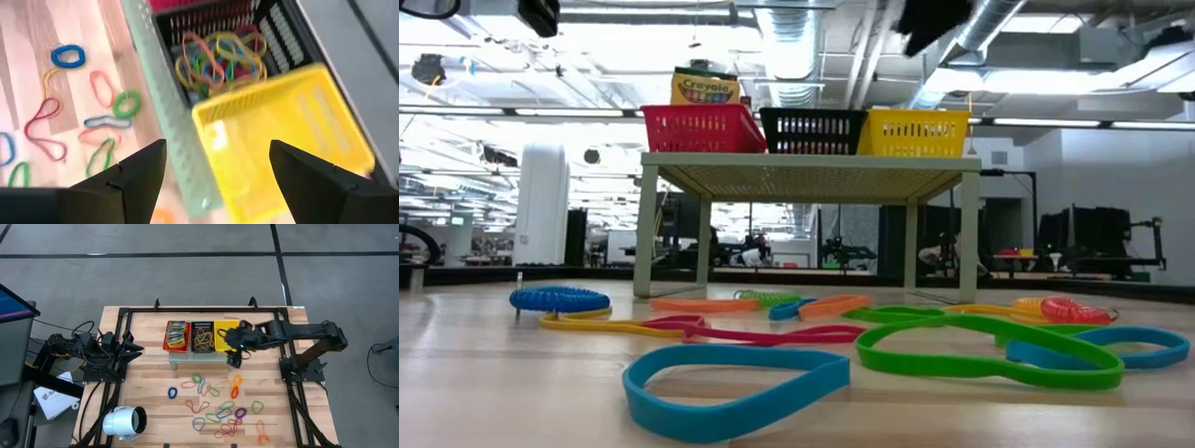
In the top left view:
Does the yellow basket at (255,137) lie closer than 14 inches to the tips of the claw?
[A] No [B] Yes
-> [B]
